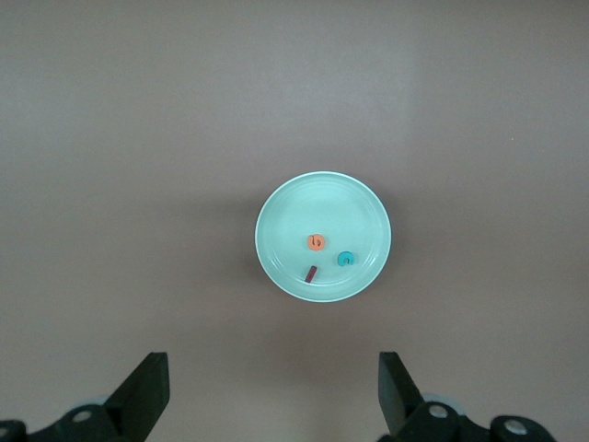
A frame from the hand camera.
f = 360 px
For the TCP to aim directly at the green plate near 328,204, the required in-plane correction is 5.5 centimetres to the right and 6.0 centimetres up.
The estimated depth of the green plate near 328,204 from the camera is 52.8 centimetres.
